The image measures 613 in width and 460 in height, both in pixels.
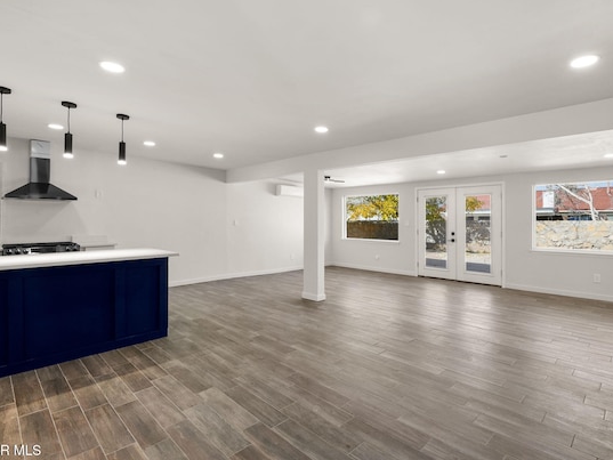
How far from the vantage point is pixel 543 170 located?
5.97m

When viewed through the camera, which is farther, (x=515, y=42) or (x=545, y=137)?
(x=545, y=137)

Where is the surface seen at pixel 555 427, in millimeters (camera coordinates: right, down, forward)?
(1651, 1309, 2038)

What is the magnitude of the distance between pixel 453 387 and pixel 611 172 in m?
5.51

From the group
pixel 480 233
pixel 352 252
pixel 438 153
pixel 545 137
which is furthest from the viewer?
pixel 352 252

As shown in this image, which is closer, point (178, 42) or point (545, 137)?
point (178, 42)

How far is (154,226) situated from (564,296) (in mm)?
7999

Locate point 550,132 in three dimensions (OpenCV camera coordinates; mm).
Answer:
(2615, -1035, 3282)

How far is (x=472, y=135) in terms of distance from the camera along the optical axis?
3.81 meters

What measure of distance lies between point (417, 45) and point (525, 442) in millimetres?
2672

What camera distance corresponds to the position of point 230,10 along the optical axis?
75.6 inches

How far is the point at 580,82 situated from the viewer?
2.64m

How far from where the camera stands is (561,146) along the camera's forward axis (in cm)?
401

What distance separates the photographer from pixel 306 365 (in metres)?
3.04

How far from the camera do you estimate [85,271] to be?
11.3ft

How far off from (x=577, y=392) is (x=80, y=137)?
6.58m

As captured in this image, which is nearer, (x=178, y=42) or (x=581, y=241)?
(x=178, y=42)

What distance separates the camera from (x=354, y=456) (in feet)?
6.09

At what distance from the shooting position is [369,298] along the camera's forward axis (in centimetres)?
570

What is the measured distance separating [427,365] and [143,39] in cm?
349

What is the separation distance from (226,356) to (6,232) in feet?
13.8

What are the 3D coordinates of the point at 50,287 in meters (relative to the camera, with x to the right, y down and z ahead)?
(-2.45, 0.55, 3.27)

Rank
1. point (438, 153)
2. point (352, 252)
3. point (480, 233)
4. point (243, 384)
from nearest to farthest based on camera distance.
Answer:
point (243, 384) → point (438, 153) → point (480, 233) → point (352, 252)
